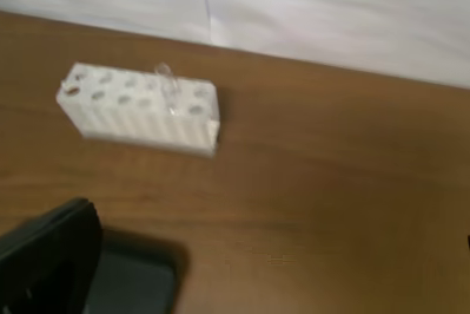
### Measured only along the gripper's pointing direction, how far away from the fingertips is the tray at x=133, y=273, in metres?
Something like 0.167 metres.

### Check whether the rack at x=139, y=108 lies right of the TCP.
no

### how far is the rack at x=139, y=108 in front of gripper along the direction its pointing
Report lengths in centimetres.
The rack at x=139, y=108: 29.5 centimetres.

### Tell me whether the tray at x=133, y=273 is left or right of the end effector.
Left.

